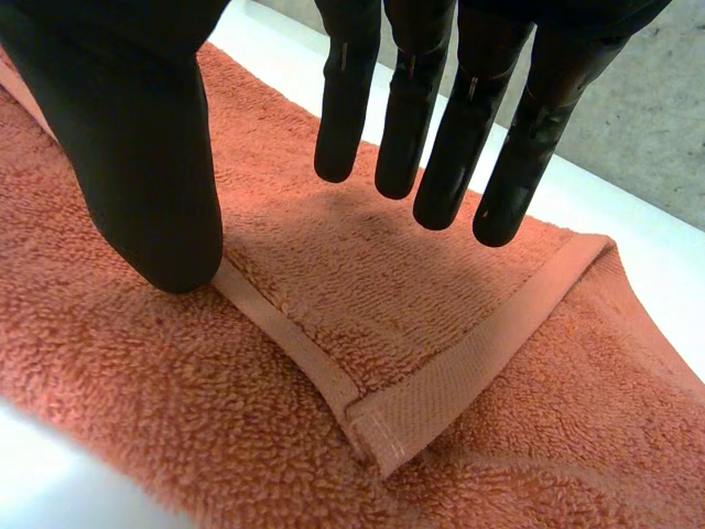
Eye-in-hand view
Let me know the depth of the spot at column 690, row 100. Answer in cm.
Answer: I'd say 44.5 cm.
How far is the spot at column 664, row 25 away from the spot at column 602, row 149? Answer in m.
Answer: Just about 0.131 m.
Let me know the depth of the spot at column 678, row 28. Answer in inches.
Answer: 17.3 in.
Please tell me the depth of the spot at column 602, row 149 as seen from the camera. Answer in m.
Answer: 0.505 m from the camera.
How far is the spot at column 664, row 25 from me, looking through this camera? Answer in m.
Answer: Depth: 0.445 m.
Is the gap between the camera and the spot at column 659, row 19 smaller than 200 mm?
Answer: no
